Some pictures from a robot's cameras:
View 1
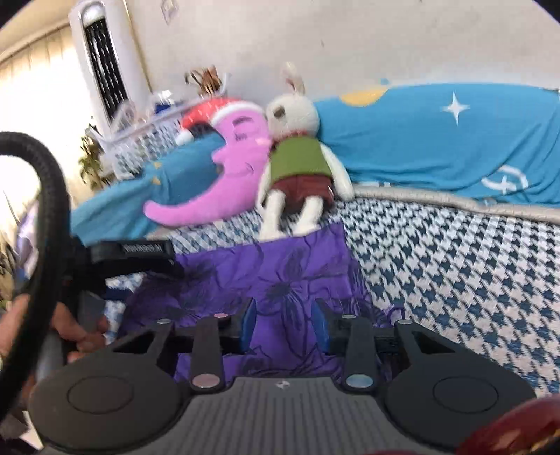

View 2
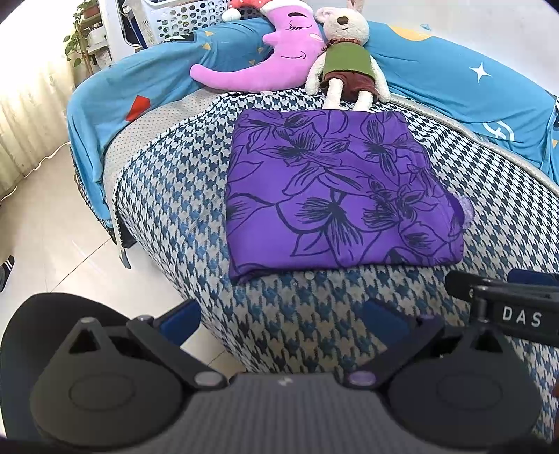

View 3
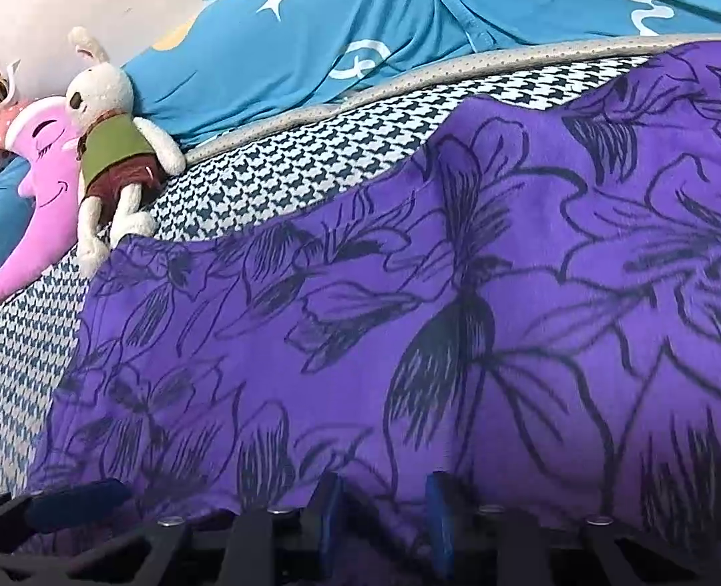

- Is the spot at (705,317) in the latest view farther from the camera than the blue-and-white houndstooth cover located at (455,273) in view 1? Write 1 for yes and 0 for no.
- 0
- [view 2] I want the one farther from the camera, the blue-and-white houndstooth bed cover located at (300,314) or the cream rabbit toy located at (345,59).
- The cream rabbit toy.
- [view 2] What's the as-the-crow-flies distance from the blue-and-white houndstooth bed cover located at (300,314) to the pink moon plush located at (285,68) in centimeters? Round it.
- ~49 cm.
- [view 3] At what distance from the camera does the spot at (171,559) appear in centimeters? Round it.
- ~7 cm.
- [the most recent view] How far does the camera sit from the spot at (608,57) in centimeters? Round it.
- ~33 cm.
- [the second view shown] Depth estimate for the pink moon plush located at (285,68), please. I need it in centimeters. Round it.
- ~46 cm.
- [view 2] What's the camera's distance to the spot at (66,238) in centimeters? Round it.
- ~95 cm.
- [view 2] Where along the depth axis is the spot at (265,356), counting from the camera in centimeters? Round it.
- ~23 cm.
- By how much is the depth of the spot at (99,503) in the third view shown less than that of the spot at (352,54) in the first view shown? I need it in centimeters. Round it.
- 20 cm.
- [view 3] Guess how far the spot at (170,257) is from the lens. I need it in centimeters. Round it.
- ~36 cm.
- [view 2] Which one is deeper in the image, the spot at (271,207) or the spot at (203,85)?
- The spot at (203,85).
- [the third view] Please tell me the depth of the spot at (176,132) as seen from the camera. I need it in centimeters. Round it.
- ~63 cm.
